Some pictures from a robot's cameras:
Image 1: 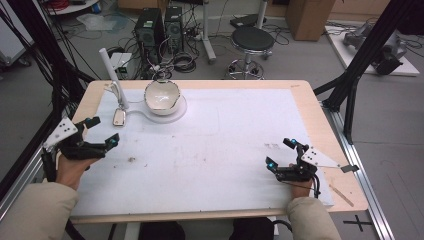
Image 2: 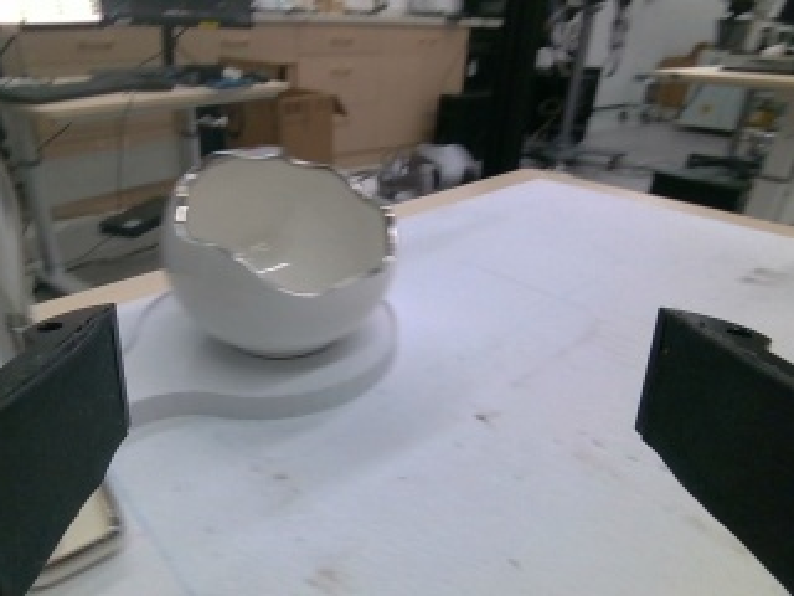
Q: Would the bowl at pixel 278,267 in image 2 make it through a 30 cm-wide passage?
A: yes
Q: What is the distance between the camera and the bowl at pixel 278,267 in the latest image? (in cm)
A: about 35.7 cm
